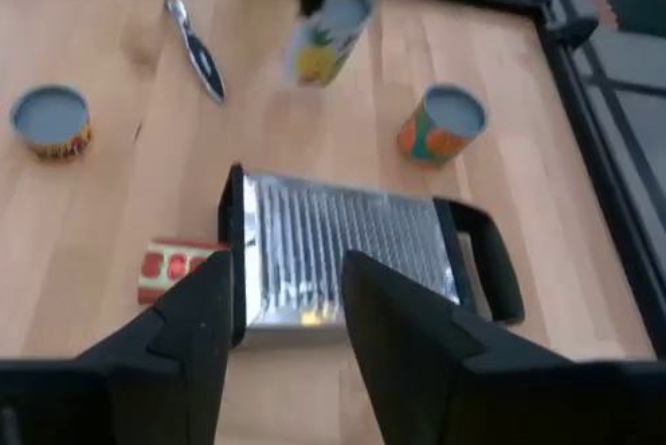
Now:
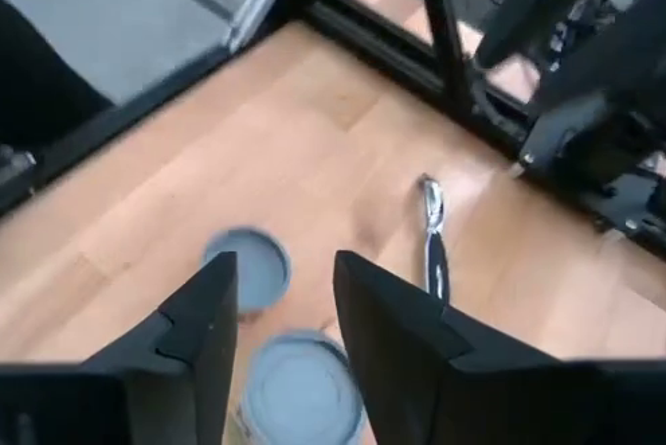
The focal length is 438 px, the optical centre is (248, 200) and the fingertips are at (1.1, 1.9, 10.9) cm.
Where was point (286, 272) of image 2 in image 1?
[81, 101]
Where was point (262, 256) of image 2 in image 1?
[58, 100]
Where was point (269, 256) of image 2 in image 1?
[63, 100]
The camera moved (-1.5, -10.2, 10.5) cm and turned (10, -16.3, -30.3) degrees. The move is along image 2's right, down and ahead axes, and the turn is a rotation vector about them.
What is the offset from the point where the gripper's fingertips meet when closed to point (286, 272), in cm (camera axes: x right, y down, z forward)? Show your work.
Same point in image 1: (81, 101)
Lens distortion: small
Corrected for the turn = (81, 101) rotated by (-10, 16.3, 30.3) degrees = (258, 145)
Disparity in y = 145 - 272 = -127 px
Pixels from centre = 145 - 200 = -55 px
Depth = (focal length × move down - pixels from centre × move ahead) / disparity = (438 × (-10.2) - (-55) × 10.5) / (-127) = (-4467.6 - (-577.5)) / (-127) = -3890.1 / (-127) = 30.6 cm
Right of the camera = (x - centre x) × depth / focal length = (286 - 248) × 30.6 / 438 = 2.7 cm
Down from the camera = (y - centre y) × depth / focal length = (272 - 200) × 30.6 / 438 = 5.0 cm
Offset = (right, down, depth) - fingertips = (2.7, 5.0, 30.6) - (1.1, 1.9, 10.9) = (1.6, 3.1, 19.7) cm
Between the fingers? no
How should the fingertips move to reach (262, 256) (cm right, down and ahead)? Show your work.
Same point in image 1: (58, 100)
Lens distortion: small
Corrected for the turn = (58, 100) rotated by (-10, 16.3, 30.3) degrees = (241, 136)
Disparity in y = 136 - 256 = -120 px
Pixels from centre = 136 - 200 = -64 px
Depth = (focal length × move down - pixels from centre × move ahead) / disparity = (438 × (-10.2) - (-64) × 10.5) / (-120) = (-4467.6 - (-672)) / (-120) = -3795.6 / (-120) = 31.6 cm
Right of the camera = (x - centre x) × depth / focal length = (262 - 248) × 31.6 / 438 = 1.0 cm
Down from the camera = (y - centre y) × depth / focal length = (256 - 200) × 31.6 / 438 = 4.0 cm
Offset = (right, down, depth) - fingertips = (1.0, 4.0, 31.6) - (1.1, 1.9, 10.9) = (-0.1, 2.1, 20.7) cm
Between the fingers? no
